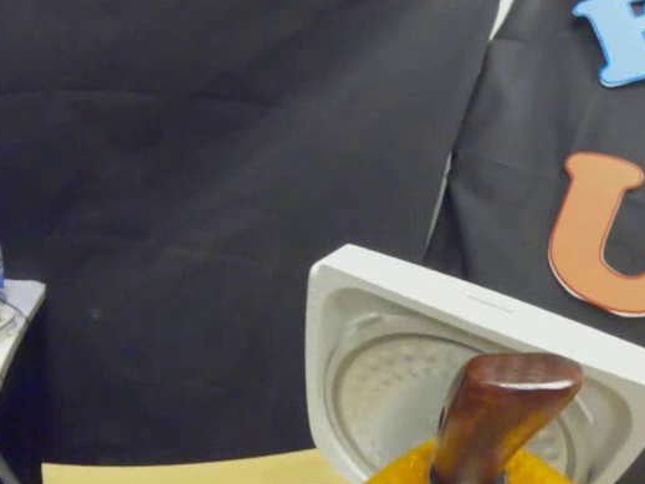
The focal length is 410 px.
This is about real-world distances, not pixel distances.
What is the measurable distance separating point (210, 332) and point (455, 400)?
3.160 feet

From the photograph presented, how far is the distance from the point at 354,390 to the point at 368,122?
748 mm

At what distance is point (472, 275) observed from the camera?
692 millimetres

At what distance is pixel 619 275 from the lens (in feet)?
1.640

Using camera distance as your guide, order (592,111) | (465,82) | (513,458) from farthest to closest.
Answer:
1. (465,82)
2. (592,111)
3. (513,458)

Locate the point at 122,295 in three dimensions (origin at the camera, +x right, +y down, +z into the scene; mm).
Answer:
(-497, 120, 875)

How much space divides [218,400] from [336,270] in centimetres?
97.9

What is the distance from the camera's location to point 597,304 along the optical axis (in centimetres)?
52.0

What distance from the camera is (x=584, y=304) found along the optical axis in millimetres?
539

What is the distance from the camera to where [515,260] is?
0.659m

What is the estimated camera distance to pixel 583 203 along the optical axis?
0.572m

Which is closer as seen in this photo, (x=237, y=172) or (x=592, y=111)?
(x=592, y=111)

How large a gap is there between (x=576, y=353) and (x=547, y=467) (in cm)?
5.3

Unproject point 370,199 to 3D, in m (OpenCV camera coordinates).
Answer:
(0.098, -0.100, 0.832)

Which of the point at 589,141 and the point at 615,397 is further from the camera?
the point at 589,141

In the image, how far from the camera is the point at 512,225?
2.191ft

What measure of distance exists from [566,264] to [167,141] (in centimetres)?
88.1

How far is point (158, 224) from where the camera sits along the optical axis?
896 millimetres

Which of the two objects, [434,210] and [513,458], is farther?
[434,210]

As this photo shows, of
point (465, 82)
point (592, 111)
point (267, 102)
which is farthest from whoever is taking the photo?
point (267, 102)

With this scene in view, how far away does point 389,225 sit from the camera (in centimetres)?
81.1

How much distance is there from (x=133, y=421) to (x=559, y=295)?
1.081 metres

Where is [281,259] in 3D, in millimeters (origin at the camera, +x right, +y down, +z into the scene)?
(-96, 43, 929)
